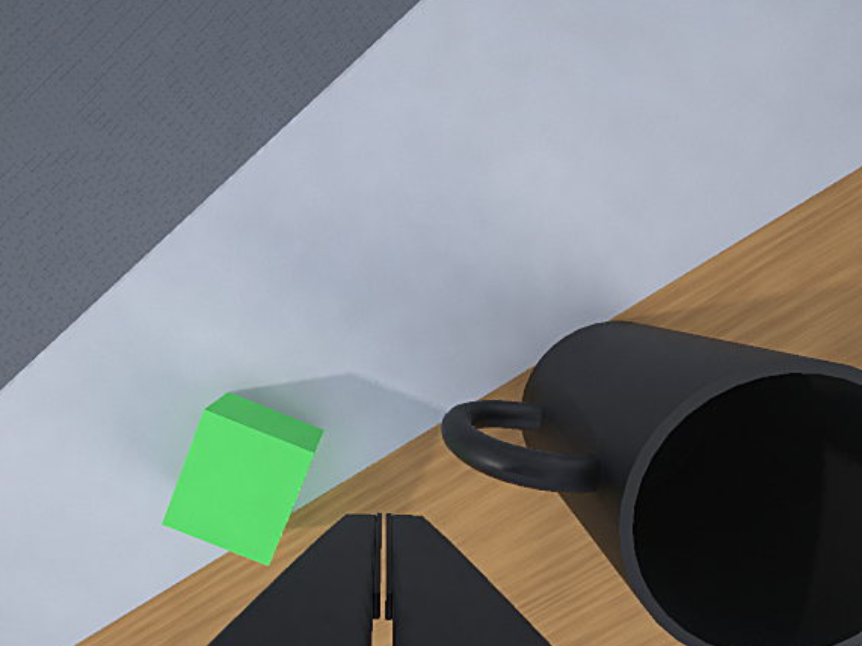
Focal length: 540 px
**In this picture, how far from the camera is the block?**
about 7.6 in

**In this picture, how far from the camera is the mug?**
about 7.6 in

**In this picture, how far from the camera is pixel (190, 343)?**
about 8.5 in

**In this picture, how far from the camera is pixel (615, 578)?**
about 8.9 in

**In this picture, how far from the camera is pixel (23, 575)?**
about 9.2 in

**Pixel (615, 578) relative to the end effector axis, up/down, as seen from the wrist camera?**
down 2.6 in

